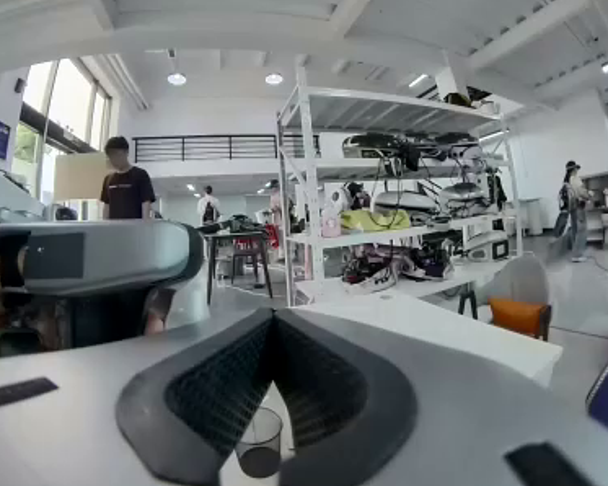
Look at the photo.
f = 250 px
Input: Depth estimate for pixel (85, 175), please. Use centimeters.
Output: Roughly 247.9 centimeters
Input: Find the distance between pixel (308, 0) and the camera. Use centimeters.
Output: Roughly 142.1 centimeters
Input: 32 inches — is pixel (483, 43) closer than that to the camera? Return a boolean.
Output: False
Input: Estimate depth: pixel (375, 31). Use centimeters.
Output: Roughly 183.8 centimeters
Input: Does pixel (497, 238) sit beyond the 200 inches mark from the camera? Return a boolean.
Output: False
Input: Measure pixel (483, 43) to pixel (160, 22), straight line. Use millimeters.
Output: Roughly 3413 millimeters
